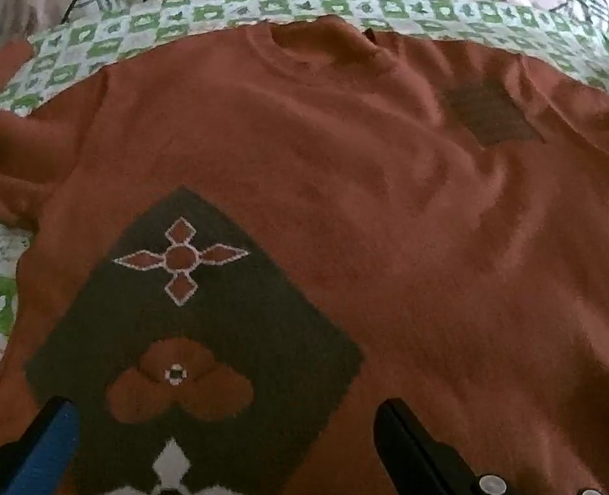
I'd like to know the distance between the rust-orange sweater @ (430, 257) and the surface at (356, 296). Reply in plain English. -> Around 5.7 cm, point to point.
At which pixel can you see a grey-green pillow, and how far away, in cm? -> No grey-green pillow in view, so I can't say.
